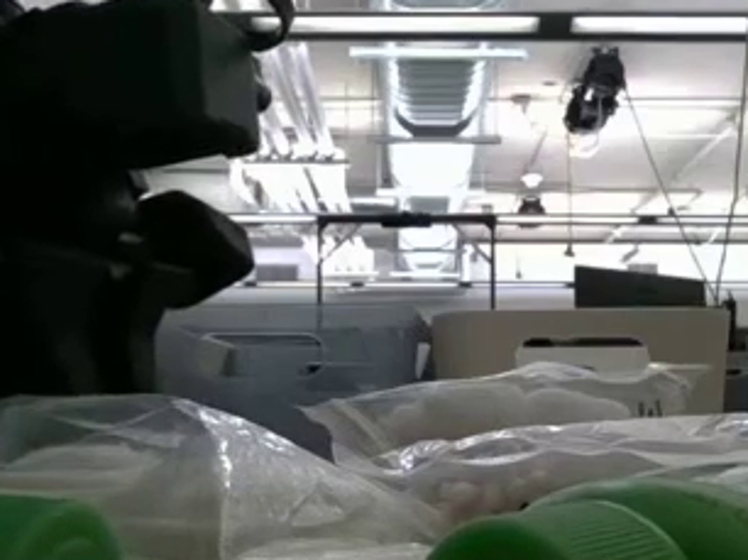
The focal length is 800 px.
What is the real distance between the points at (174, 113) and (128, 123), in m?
0.019
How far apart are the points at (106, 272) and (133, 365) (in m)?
0.031
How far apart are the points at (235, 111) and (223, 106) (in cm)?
0.7
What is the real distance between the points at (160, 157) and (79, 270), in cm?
5.2
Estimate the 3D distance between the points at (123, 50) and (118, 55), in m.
0.002
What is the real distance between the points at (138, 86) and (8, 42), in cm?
4.3
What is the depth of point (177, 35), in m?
0.194
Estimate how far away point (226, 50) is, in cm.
21.3
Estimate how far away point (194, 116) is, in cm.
19.6
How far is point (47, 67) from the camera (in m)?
0.200
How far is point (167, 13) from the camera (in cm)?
19.4
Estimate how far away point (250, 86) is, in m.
0.226
